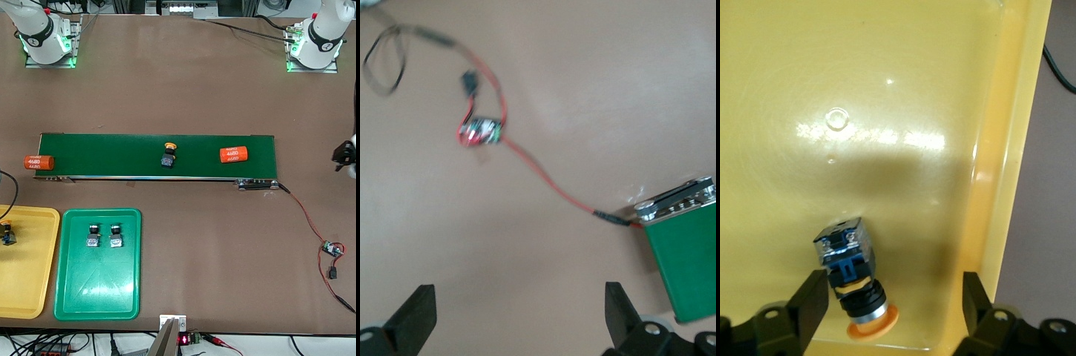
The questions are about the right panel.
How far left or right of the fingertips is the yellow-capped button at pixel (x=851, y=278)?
Left: 1.2 inches
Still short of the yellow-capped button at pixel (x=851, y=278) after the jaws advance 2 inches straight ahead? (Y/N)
N
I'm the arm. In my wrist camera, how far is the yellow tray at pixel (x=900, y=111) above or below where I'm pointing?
Up: 4.1 inches
